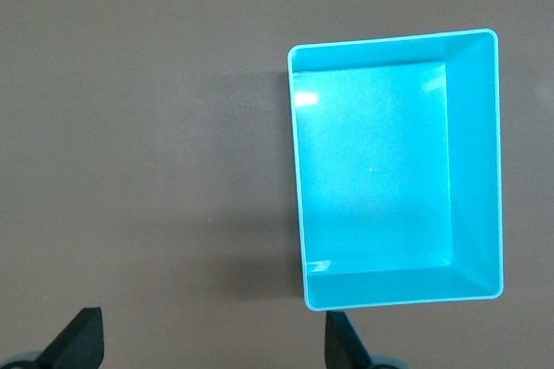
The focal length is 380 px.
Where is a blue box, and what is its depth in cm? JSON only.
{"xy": [395, 115], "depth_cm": 53.7}
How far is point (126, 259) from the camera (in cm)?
56.9
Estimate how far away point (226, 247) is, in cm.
56.3
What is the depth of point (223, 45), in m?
0.54
